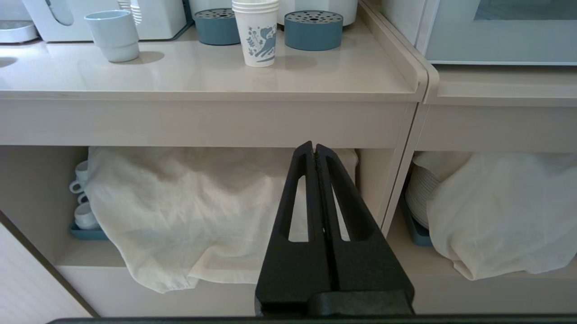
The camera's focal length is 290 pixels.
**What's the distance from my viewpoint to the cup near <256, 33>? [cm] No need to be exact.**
Approx. 47 cm

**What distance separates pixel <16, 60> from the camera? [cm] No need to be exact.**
Approx. 55 cm

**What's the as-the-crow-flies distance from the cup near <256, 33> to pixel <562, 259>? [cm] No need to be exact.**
Approx. 92 cm

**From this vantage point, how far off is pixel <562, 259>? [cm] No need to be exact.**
Approx. 75 cm

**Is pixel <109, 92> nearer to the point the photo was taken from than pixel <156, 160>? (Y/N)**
Y

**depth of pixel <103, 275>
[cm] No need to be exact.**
Approx. 78 cm

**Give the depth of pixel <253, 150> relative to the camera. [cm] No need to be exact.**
Approx. 79 cm

